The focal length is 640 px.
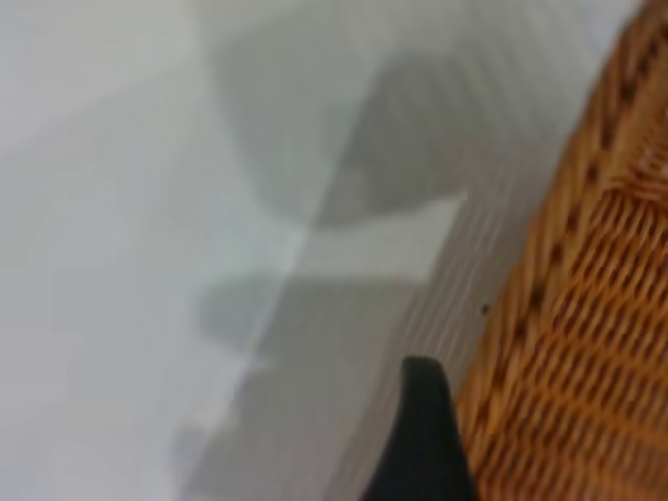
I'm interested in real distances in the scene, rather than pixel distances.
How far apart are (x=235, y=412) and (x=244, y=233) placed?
0.076 meters

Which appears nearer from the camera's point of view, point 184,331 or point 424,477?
point 424,477

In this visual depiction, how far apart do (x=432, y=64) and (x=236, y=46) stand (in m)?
0.089

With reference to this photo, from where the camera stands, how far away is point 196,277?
0.274 meters

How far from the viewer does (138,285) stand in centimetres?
27.3

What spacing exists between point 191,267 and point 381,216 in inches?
3.35

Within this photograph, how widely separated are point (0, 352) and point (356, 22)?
0.685 ft

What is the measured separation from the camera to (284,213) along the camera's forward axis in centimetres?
27.9

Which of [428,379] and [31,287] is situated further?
[31,287]

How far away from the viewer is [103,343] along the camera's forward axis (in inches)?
10.60

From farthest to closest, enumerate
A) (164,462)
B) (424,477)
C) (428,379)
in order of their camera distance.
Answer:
(164,462)
(428,379)
(424,477)

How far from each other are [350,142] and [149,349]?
0.124 meters

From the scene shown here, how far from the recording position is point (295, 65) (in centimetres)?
28.8

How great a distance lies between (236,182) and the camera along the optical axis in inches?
11.05

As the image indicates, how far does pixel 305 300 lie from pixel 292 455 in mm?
65

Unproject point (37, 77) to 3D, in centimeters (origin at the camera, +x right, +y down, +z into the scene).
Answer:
(-13.3, -7.9, 28.4)

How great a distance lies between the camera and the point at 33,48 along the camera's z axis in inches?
11.23

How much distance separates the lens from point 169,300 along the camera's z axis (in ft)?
0.895

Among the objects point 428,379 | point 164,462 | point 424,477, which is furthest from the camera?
point 164,462

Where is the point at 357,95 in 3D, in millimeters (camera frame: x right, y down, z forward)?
(7, -73, 286)

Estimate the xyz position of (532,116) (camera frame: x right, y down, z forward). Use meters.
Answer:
(0.086, -0.064, 0.290)

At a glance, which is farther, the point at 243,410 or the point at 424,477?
the point at 243,410

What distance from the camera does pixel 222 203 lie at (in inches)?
10.98
